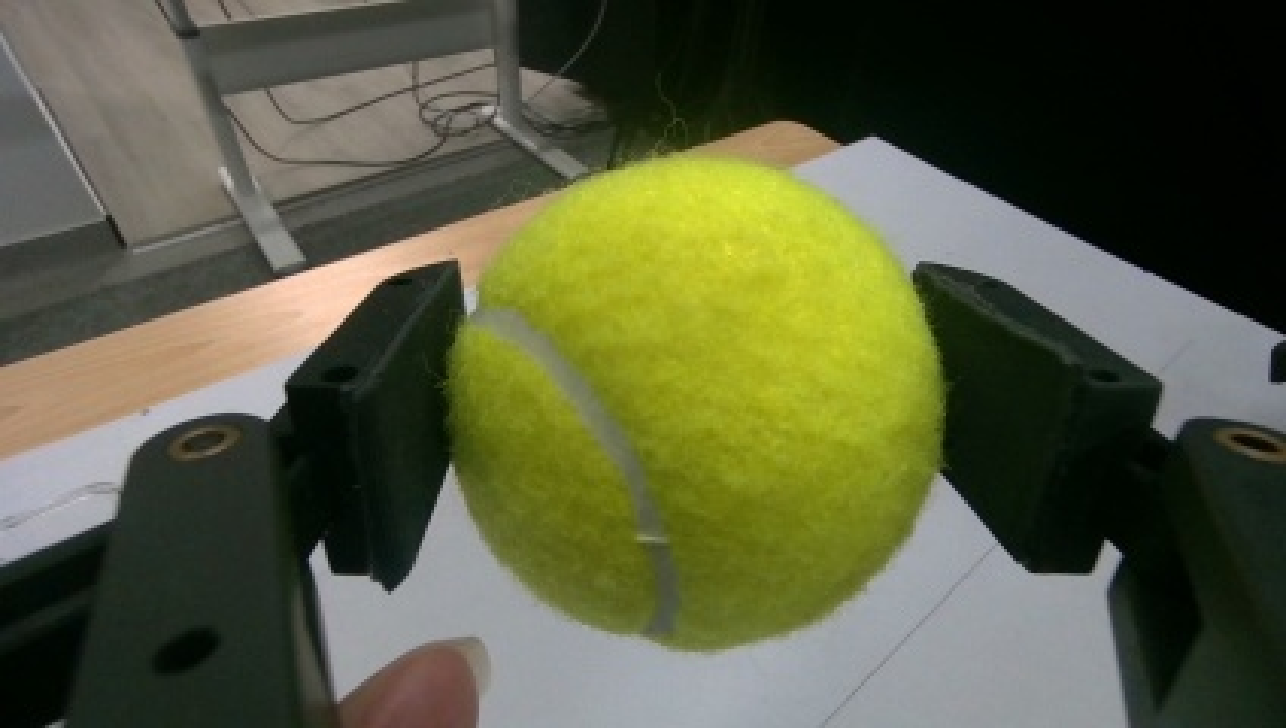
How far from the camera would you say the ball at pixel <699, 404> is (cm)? Approximately 7.5 cm.
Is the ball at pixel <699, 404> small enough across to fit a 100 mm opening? yes
